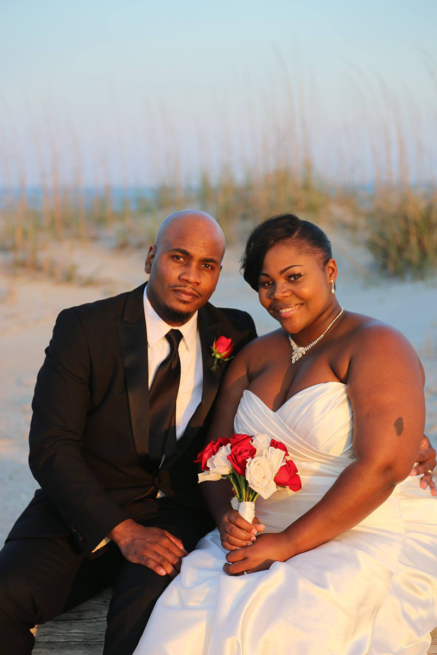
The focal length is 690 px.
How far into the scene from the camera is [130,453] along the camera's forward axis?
366 centimetres

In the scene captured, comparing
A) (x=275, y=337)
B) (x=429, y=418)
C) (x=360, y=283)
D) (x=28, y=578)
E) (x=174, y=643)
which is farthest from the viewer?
(x=360, y=283)

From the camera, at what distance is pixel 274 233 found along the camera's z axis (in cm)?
349

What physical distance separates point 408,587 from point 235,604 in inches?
31.9

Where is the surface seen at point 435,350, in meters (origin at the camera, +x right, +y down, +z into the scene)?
(2.64, 0.28, 8.45)

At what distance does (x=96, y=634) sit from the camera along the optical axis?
338 centimetres

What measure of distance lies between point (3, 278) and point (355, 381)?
10.0 metres

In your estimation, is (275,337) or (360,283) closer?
(275,337)

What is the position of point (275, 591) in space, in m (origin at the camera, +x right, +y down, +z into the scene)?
(0.23, 1.06, 2.79)

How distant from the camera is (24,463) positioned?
21.5 ft

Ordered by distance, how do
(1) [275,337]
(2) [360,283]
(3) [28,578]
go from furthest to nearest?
(2) [360,283]
(1) [275,337]
(3) [28,578]

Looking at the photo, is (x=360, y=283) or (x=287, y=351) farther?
(x=360, y=283)

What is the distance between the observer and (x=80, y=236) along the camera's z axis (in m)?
14.4

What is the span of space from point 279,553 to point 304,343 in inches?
43.1

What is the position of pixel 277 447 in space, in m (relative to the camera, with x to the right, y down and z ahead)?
(0.25, 0.52, 3.00)

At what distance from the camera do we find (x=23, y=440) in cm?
701

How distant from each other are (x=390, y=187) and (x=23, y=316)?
6.59m

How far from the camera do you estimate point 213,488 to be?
3.56 metres

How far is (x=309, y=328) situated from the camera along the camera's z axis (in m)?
3.59

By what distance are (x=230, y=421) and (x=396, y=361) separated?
3.16 feet

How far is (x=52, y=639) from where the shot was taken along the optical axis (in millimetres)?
3371

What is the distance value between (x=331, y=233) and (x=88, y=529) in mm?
10747
